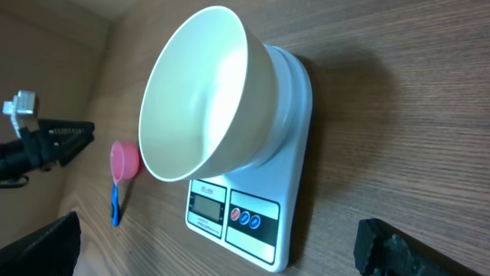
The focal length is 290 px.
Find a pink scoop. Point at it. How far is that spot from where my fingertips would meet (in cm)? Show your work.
Where the fingertips would meet: pixel (222, 232), depth ≈ 9.5 cm
Pink scoop: pixel (124, 156), depth ≈ 50.4 cm
Forward = object depth - fingertip depth = 50.4 - 9.5 = 40.9 cm
Right of the fingertips ≈ -17.0 cm
Down from the fingertips ≈ 2.0 cm
Straight-line distance = √(forward² + right² + down²) = √(40.9² + (-17.0)² + 2.0²) = 44.3 cm
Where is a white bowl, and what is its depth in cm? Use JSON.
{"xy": [209, 103], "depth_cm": 34.5}
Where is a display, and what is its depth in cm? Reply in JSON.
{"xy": [206, 206], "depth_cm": 33.5}
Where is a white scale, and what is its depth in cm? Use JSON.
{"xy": [240, 201], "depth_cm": 29.4}
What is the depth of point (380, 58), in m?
0.246
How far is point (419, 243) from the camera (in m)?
0.074
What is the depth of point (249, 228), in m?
0.280
